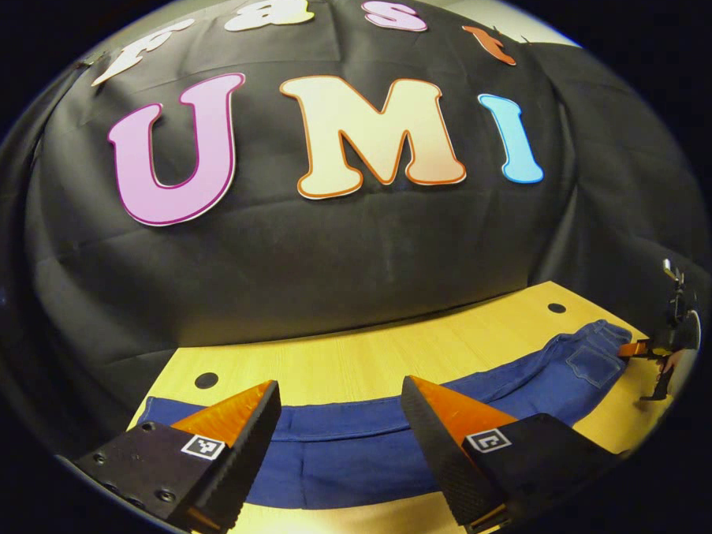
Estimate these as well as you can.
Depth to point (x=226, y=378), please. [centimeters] 35.1 cm.
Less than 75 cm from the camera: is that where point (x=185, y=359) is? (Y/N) Y.
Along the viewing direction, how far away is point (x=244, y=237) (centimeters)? 33.9 cm.
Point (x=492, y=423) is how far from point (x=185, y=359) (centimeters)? 53.1 cm.
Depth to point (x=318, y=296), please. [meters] 0.417 m.
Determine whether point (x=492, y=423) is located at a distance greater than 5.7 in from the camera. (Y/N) N.
